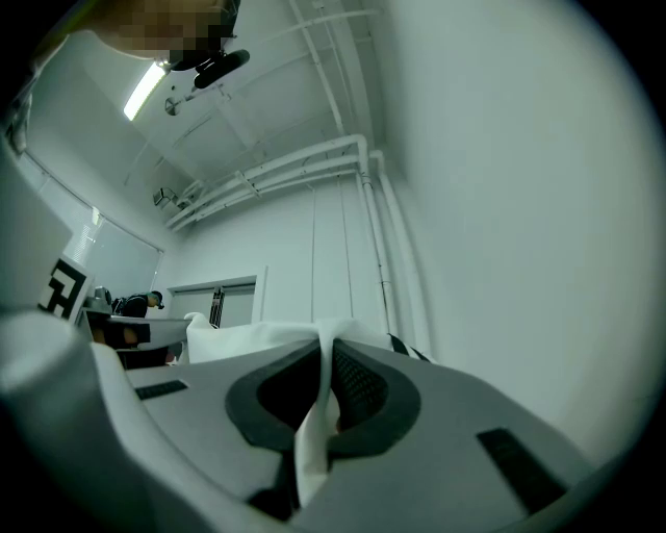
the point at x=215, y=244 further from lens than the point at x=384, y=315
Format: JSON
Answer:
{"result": true}
